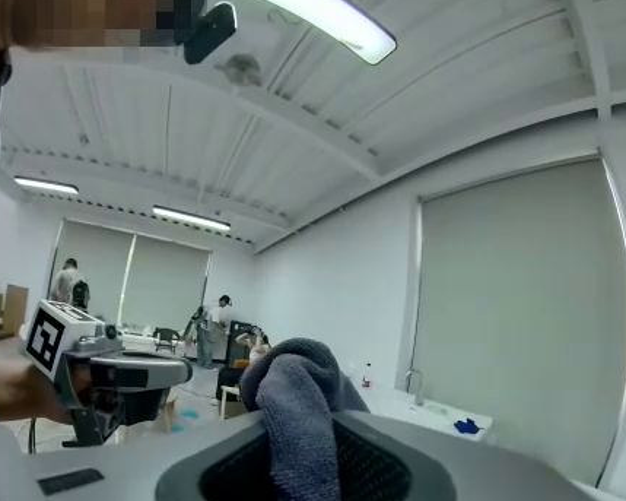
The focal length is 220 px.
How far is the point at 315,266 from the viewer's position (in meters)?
2.922

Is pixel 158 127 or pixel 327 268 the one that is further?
pixel 327 268

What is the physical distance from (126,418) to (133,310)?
4.759 metres

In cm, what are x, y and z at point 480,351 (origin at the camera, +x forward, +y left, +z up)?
(117.8, -116.0, -63.1)

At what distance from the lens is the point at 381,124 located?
1728mm

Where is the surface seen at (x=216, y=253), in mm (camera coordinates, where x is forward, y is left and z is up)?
(4471, 2027, -13)

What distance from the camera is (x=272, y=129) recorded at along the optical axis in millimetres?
1940

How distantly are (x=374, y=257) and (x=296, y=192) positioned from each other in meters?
1.410

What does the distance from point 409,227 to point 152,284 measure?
4.508 meters

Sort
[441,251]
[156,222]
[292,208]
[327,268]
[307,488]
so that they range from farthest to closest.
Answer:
[156,222] > [292,208] > [327,268] > [441,251] > [307,488]

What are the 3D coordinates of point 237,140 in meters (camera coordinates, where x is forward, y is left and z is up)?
(2.098, 0.735, 1.104)

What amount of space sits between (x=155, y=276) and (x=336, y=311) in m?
3.728

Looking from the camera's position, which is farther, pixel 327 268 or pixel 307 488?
pixel 327 268

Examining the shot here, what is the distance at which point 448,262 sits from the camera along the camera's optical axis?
1622 millimetres

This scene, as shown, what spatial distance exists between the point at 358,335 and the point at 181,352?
3.674 meters

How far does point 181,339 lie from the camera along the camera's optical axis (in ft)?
12.207

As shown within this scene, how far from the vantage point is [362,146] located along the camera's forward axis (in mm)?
1998

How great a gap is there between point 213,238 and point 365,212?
3378 mm

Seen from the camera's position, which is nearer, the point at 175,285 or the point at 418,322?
the point at 418,322

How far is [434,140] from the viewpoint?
164.4 cm

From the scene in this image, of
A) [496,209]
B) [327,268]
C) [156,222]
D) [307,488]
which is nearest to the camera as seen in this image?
[307,488]

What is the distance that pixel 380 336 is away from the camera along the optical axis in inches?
68.31

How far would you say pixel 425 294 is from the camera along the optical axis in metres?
1.706
